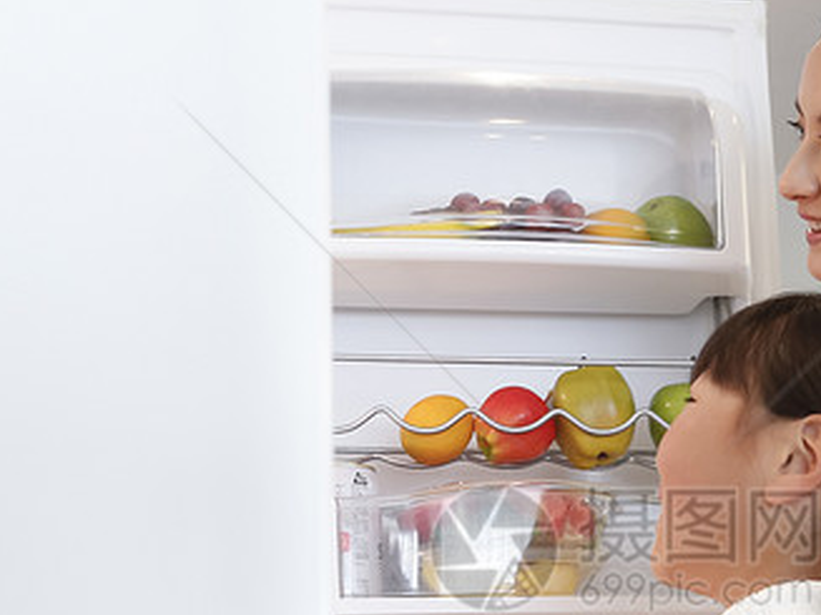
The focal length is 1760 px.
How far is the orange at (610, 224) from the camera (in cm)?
145.3
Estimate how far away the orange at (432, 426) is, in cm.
140.8
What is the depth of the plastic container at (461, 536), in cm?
135.4
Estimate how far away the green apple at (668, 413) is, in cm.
143.9
